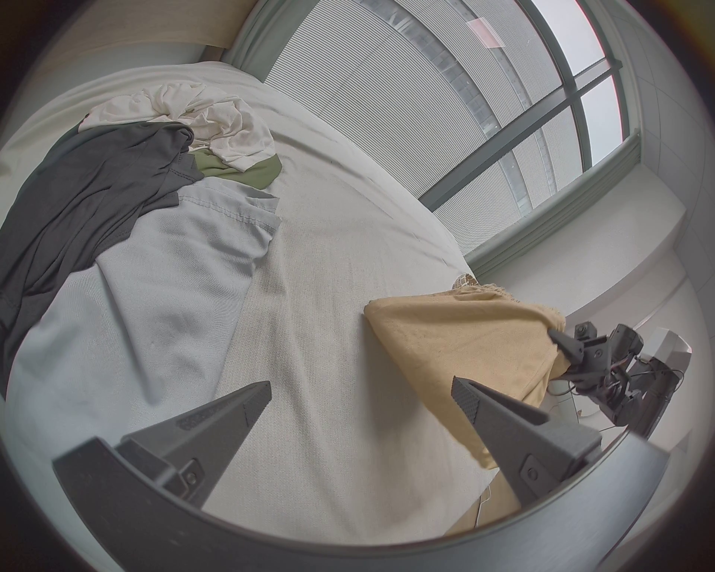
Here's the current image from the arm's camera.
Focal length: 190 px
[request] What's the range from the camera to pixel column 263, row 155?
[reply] Its depth is about 27.9 centimetres.
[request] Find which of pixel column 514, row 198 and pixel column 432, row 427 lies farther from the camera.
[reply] Pixel column 514, row 198 is farther.
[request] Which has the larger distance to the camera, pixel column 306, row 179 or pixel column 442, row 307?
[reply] Pixel column 306, row 179, it's more distant.
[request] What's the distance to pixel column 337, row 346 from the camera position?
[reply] 22.5 centimetres.
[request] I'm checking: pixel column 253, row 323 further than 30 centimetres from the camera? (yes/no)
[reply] no
